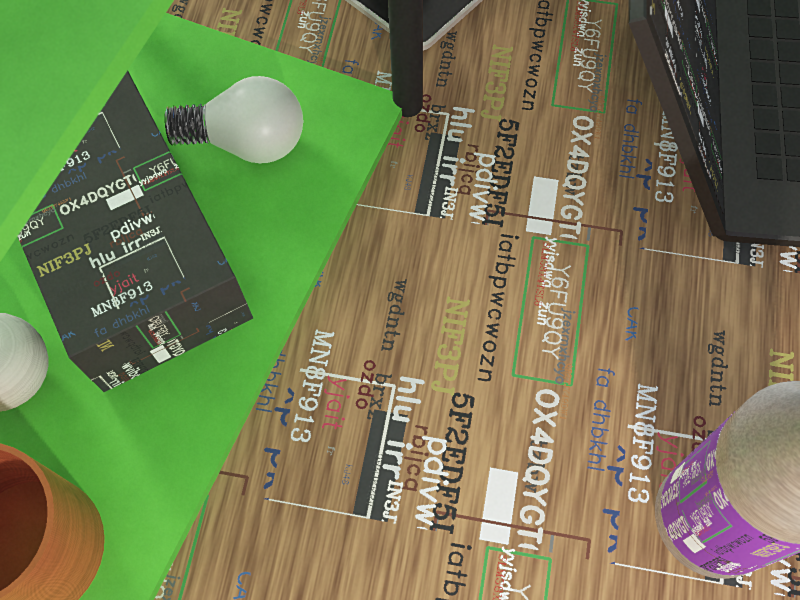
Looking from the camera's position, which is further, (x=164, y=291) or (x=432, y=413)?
(x=432, y=413)

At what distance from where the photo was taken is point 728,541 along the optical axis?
0.443m

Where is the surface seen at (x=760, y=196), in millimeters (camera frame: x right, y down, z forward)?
(230, -66, 596)

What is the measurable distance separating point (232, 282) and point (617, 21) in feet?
1.138

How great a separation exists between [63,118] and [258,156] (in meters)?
0.313

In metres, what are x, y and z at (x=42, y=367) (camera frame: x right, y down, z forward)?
(-0.204, 0.038, 0.532)

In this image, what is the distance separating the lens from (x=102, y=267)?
20.50 inches

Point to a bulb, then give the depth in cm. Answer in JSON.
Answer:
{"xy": [242, 120], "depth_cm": 57.2}

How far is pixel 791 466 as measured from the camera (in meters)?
0.374

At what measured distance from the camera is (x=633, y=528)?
527mm

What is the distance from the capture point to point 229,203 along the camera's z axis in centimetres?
60.6

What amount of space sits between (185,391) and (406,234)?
17.1 cm

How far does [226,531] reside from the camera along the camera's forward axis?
53.1 centimetres

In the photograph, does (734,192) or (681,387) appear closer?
(681,387)

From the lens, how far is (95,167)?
0.547m

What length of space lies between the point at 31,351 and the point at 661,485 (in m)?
0.364

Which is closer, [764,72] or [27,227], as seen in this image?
[27,227]

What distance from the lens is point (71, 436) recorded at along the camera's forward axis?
0.546 meters
